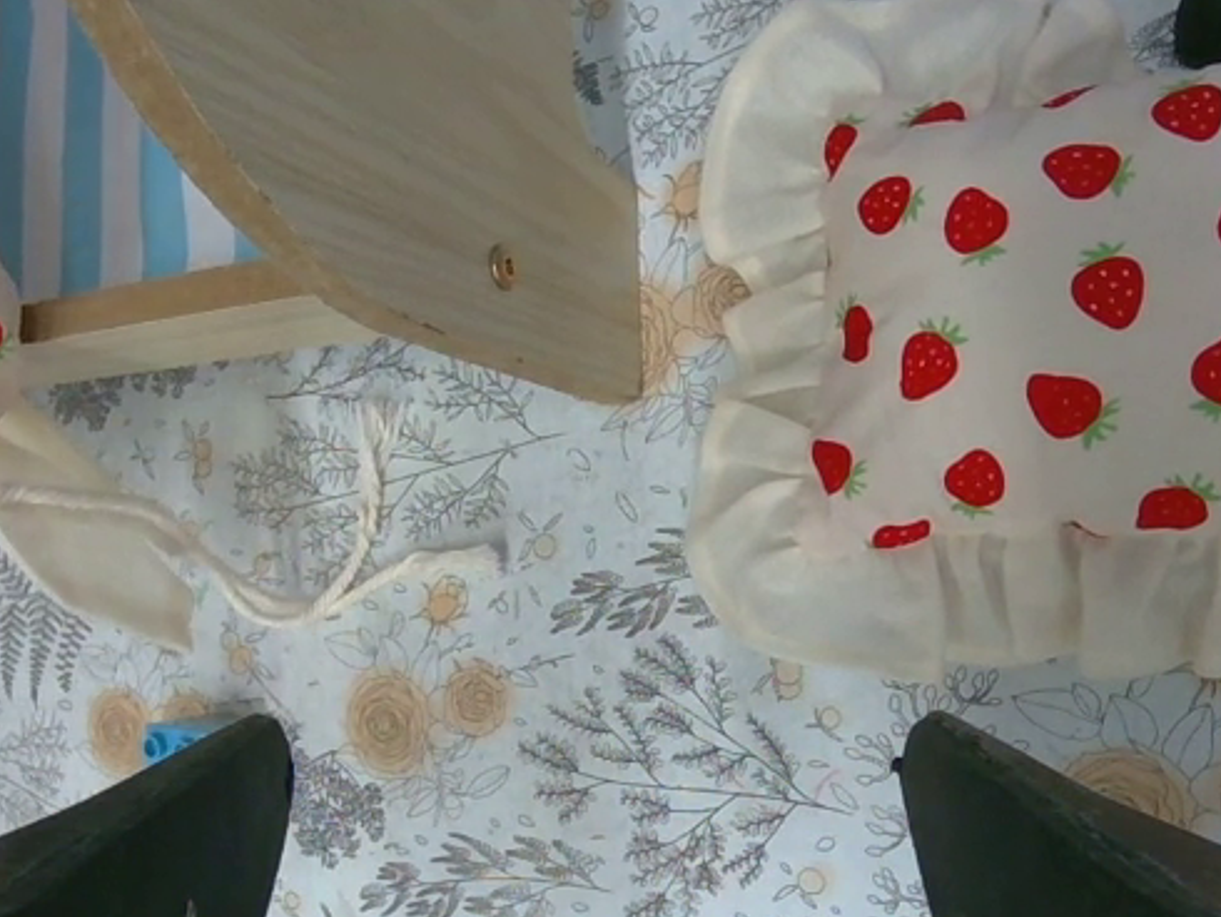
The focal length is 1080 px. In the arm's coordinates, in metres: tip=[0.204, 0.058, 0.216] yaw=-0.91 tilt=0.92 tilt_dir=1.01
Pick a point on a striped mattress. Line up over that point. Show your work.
Striped mattress: at (80, 200)
Going straight down, the gripper lands at: (867, 639)
Error right in the image ≈ -0.248 m
Error up in the image ≈ 0.147 m
Image right, in the arm's axes = (cos(yaw), sin(yaw)) = (cos(-0.91), sin(-0.91)) = (0.614, -0.790)
Image up, in the arm's axes = (-sin(yaw), cos(yaw)) = (0.790, 0.614)
Move = error right * image right + error up * image up = -0.248 * (0.614, -0.790) + 0.147 * (0.790, 0.614) = (-0.036, 0.286) m
Goal = tip + move = (0.204, 0.058) + (-0.036, 0.286) = (0.168, 0.344) m
Length of the move = sqrt((-0.036)^2 + 0.286^2) = 0.288 m
Lined up to begin with (within 0.02 m)? 0.288 >= 0.02, so no
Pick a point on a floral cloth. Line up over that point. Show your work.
Floral cloth: at (601, 816)
Going straight down, the gripper lands at: (867, 639)
Error right in the image ≈ -0.100 m
Error up in the image ≈ -0.067 m
Image right, in the arm's axes = (cos(yaw), sin(yaw)) = (cos(-0.91), sin(-0.91)) = (0.614, -0.790)
Image up, in the arm's axes = (-sin(yaw), cos(yaw)) = (0.790, 0.614)
Move = error right * image right + error up * image up = -0.100 * (0.614, -0.790) + (-0.067) * (0.790, 0.614) = (-0.114, 0.038) m
Goal = tip + move = (0.204, 0.058) + (-0.114, 0.038) = (0.090, 0.096) m
Length of the move = sqrt((-0.114)^2 + 0.038^2) = 0.120 m
Lined up to begin with (within 0.02 m)? 0.120 >= 0.02, so no
